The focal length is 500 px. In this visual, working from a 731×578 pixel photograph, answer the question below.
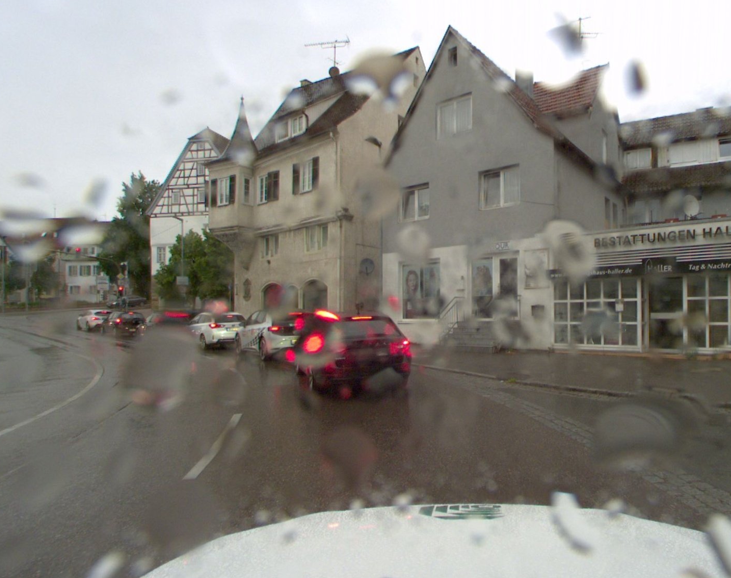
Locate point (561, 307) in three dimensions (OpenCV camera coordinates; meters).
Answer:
(6.46, 0.58, 15.54)

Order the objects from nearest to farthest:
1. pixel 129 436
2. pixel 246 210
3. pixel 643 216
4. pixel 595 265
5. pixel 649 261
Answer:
pixel 129 436
pixel 649 261
pixel 595 265
pixel 643 216
pixel 246 210

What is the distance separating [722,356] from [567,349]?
4281 mm

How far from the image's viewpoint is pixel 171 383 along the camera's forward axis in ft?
38.7

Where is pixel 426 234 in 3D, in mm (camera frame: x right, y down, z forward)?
(2482, -2074, 19363)

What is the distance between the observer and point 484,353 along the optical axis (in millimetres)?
15111

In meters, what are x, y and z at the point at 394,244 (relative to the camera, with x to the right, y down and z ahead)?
(1.34, -1.78, 20.59)

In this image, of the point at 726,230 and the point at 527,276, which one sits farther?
the point at 527,276

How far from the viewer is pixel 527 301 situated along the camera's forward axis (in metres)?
16.0

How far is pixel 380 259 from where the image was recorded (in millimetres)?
24886

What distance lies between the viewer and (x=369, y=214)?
24.3 meters

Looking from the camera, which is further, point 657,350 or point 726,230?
point 657,350

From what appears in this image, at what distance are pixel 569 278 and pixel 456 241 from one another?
4.82 metres

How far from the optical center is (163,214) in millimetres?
57971

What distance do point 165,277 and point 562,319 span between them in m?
39.4

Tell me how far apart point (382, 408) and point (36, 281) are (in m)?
70.6

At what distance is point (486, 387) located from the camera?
9.27 m

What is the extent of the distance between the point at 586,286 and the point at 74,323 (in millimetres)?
36023

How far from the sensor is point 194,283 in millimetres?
46536

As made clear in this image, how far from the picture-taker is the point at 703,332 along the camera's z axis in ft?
41.2

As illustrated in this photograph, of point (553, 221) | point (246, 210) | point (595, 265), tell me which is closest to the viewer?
point (595, 265)

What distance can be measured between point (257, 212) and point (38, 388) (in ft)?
55.8
